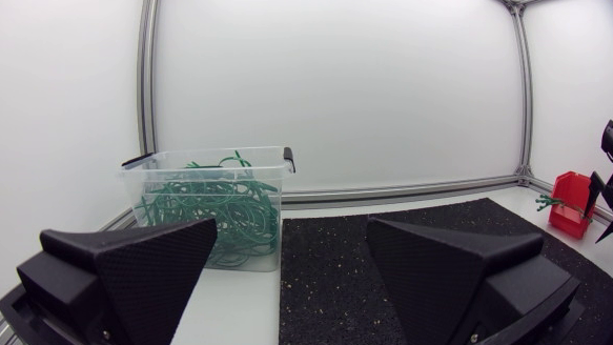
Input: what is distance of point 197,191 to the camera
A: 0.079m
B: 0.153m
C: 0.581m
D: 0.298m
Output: D
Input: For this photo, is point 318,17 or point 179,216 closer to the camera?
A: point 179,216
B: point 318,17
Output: A
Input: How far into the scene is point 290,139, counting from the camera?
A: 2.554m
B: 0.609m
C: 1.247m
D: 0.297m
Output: B
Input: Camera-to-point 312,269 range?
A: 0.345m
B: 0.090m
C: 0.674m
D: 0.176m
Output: A
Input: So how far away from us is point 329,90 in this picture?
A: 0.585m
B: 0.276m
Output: A
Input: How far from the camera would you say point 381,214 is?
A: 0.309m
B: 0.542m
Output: B
